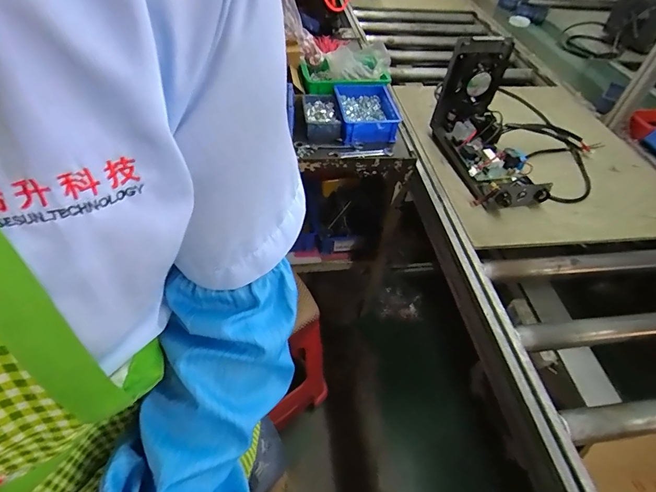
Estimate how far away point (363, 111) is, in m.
1.015
